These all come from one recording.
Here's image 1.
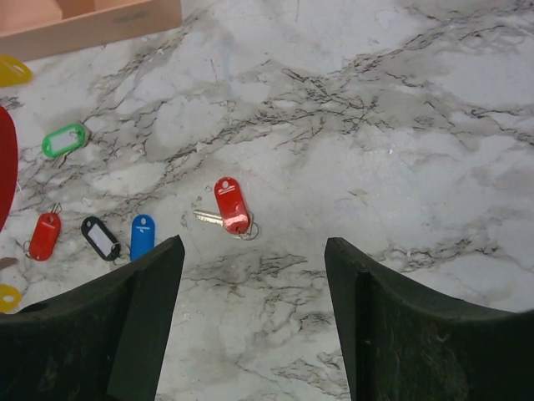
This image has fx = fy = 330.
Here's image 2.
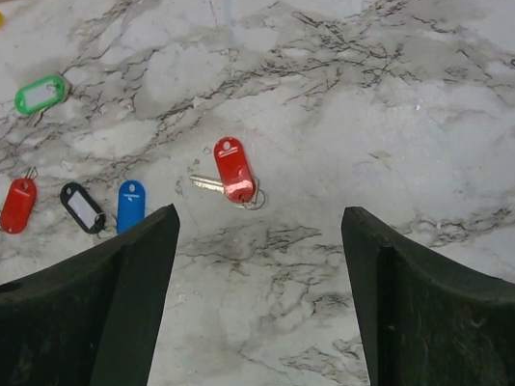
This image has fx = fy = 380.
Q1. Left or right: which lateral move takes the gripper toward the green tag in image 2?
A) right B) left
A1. B

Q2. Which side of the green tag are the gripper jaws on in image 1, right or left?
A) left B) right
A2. B

